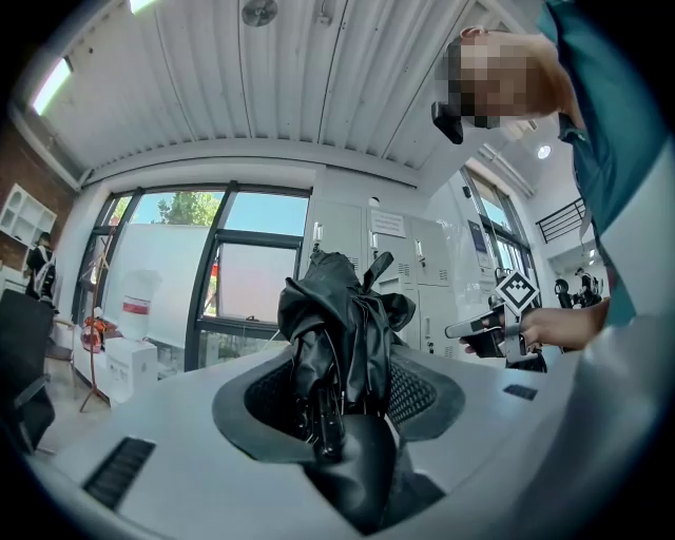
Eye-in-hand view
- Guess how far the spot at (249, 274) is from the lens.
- 4.9 ft
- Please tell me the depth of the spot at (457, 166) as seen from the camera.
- 4.4 ft
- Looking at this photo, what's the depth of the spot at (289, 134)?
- 4.7 ft
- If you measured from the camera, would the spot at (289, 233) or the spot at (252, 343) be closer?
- the spot at (252, 343)
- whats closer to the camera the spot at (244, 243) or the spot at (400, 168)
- the spot at (244, 243)
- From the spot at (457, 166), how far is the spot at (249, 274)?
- 8.3 ft
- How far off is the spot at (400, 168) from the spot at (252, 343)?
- 8.5 ft
